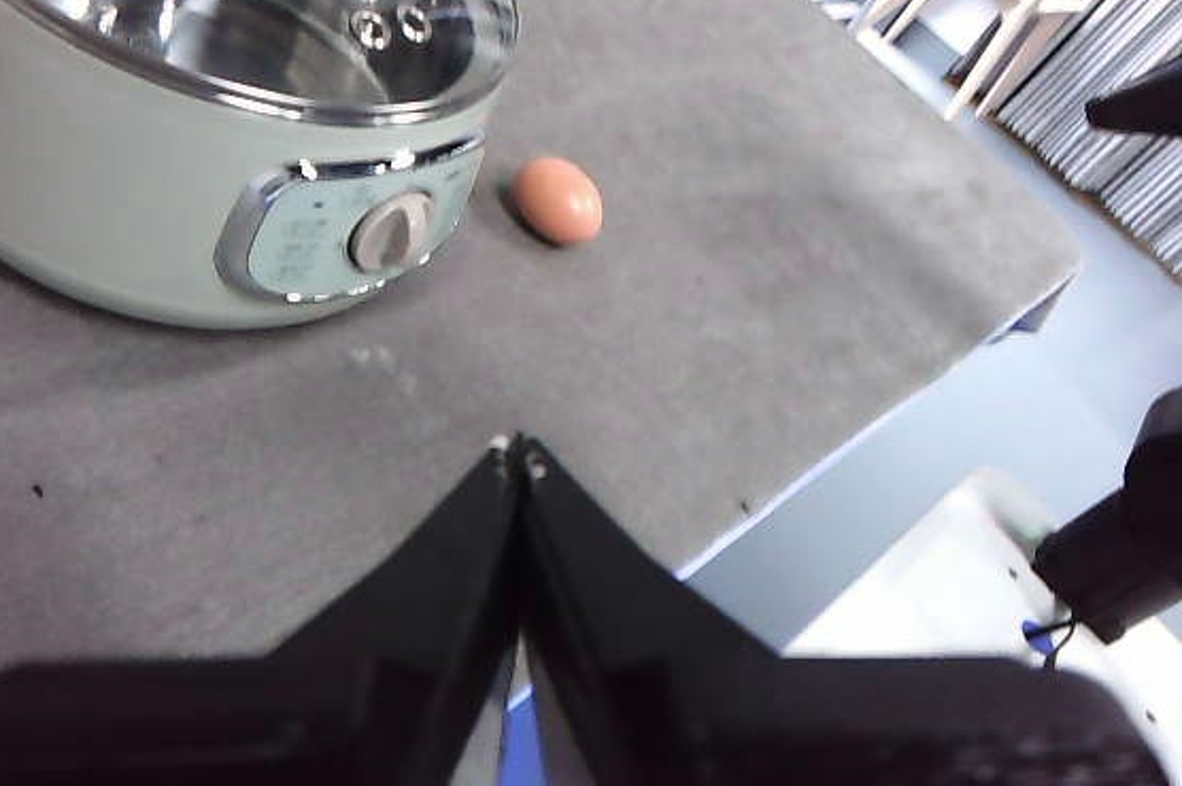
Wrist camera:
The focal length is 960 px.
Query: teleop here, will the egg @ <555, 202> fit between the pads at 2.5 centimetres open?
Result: No.
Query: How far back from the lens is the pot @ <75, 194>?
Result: 34.2 centimetres.
